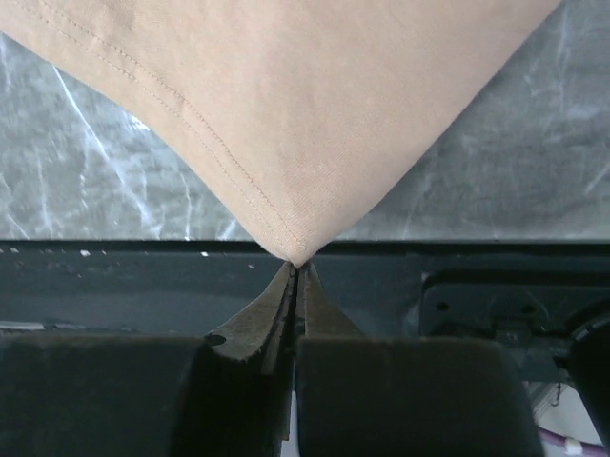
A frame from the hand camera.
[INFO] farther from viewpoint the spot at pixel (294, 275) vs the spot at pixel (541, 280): the spot at pixel (541, 280)
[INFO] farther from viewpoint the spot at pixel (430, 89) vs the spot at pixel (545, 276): the spot at pixel (545, 276)
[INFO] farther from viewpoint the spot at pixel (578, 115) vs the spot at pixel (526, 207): the spot at pixel (526, 207)
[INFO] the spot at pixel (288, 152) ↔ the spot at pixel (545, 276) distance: 14 cm
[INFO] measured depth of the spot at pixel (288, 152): 16 cm
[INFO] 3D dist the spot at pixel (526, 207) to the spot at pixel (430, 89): 7 cm
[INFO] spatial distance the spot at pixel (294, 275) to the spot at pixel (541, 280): 13 cm
